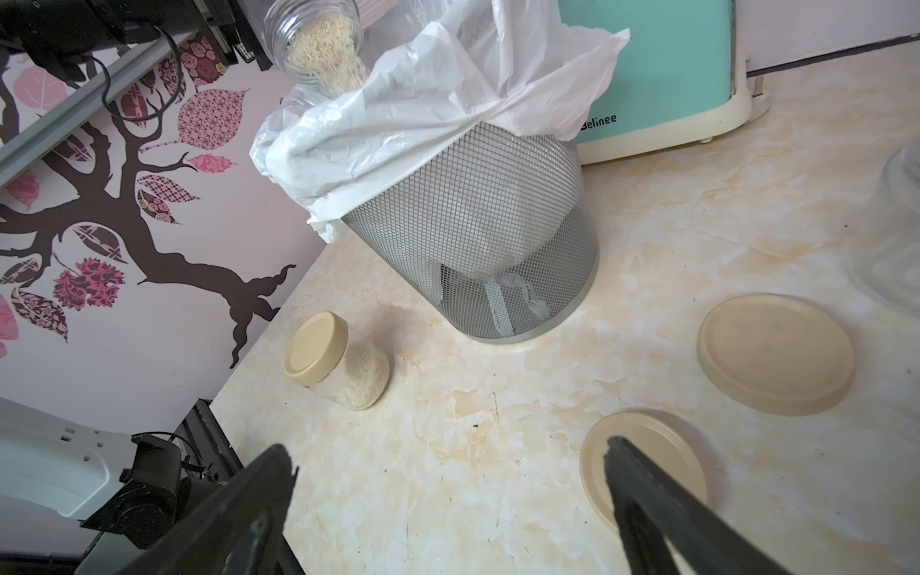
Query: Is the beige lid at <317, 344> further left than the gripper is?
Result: yep
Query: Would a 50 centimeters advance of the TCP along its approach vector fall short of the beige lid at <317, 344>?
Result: nope
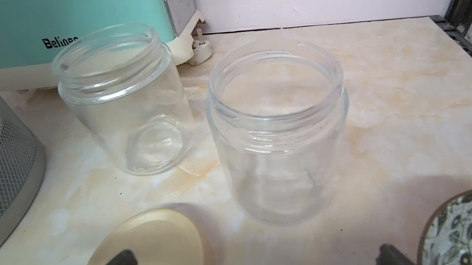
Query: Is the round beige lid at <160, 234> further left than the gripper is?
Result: yep
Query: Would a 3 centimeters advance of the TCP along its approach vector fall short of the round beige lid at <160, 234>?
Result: yep
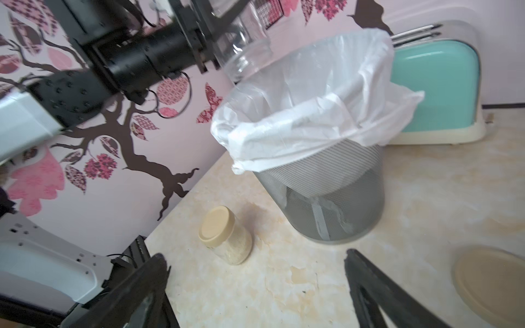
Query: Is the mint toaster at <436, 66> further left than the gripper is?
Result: nope
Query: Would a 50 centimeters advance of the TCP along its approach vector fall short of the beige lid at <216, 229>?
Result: nope
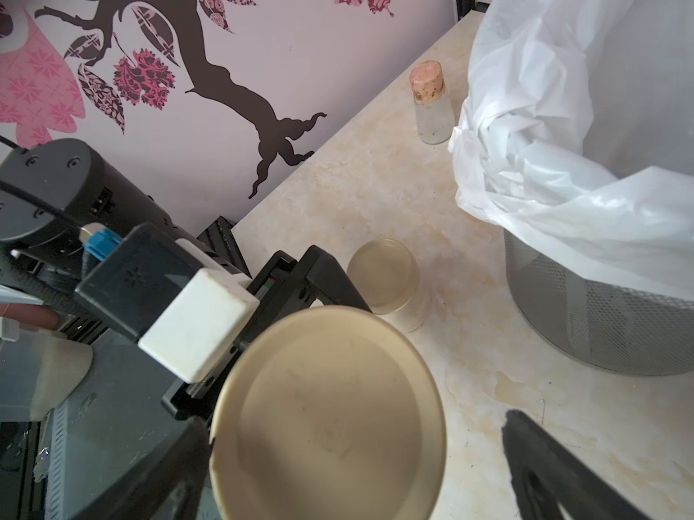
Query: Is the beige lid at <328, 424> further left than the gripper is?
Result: yep
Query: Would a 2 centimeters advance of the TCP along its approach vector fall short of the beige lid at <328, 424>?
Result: nope
